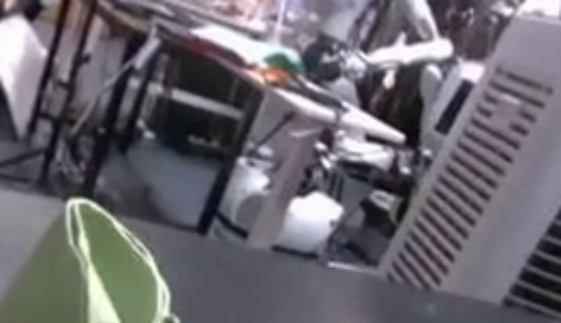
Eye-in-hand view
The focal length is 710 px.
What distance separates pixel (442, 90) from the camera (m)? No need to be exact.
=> 2.15 m.
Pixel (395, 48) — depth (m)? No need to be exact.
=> 2.86 m.
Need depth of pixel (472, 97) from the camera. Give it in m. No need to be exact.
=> 1.65 m.
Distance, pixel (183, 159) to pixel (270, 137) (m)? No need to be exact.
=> 0.48 m.
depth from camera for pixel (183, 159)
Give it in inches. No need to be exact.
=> 150 in.
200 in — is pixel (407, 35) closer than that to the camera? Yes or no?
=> Yes.
